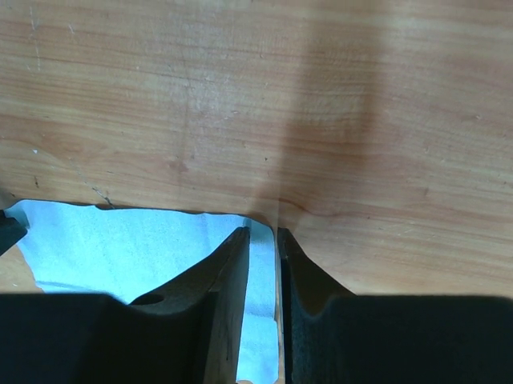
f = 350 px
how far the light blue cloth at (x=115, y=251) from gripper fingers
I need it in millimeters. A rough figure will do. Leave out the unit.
80

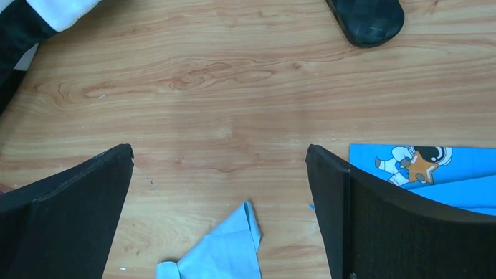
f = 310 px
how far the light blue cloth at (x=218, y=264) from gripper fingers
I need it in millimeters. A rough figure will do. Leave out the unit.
237

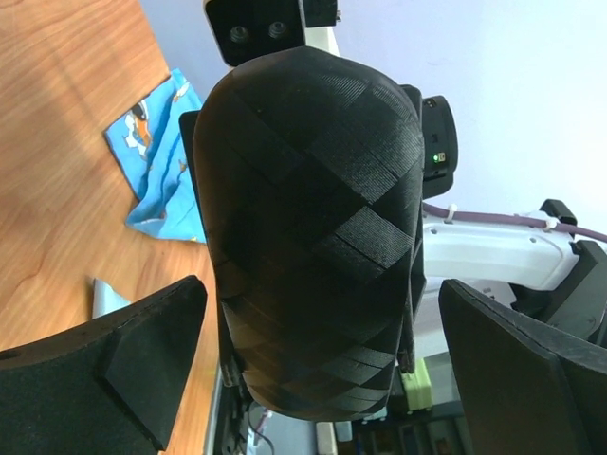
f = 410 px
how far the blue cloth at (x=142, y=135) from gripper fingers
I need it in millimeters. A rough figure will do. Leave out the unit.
325

